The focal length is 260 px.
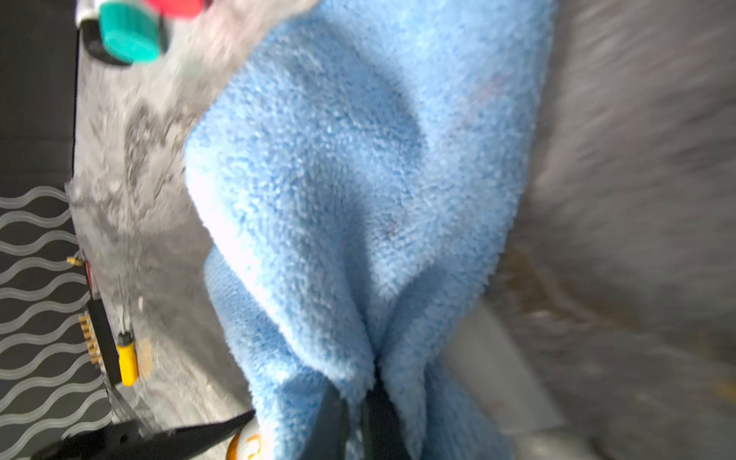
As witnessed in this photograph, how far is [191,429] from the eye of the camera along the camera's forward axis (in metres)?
0.151

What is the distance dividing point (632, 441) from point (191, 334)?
28.2 centimetres

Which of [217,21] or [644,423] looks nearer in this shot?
[644,423]

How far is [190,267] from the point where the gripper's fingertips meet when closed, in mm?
181

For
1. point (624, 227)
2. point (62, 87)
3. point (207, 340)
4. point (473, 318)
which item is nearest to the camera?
point (624, 227)

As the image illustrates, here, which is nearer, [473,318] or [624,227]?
[624,227]

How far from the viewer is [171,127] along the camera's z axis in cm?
19.2

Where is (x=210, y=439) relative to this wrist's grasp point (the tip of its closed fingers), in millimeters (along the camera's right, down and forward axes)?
(-85, 63, 51)

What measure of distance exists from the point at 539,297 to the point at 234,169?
0.308 feet

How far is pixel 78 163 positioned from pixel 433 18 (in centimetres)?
54.3

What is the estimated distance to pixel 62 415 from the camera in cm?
51.7

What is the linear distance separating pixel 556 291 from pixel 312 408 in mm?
83

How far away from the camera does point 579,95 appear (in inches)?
2.49

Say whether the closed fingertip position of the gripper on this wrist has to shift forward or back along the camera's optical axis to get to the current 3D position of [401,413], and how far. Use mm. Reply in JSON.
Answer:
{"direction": "back", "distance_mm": 18}

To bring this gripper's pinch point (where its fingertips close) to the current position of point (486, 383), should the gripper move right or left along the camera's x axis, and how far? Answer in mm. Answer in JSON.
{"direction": "right", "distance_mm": 44}

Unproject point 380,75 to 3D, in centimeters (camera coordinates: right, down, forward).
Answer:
(0.6, -3.8, 7.0)

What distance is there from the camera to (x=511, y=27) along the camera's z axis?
0.062 m

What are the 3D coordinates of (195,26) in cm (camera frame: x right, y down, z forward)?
(-9.7, -11.1, 15.3)

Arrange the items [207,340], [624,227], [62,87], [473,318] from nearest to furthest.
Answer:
[624,227] → [473,318] → [207,340] → [62,87]

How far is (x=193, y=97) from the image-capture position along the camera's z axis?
0.167 meters

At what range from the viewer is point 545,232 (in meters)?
0.072

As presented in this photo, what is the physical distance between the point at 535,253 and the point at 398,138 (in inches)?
1.98

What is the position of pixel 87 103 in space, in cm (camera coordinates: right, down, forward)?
(-32.4, -13.7, 30.7)

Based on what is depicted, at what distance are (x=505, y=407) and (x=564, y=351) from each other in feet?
0.091

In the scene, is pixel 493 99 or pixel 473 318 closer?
pixel 493 99

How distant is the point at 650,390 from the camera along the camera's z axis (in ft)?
0.215

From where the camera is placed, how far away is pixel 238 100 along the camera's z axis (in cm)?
6.9
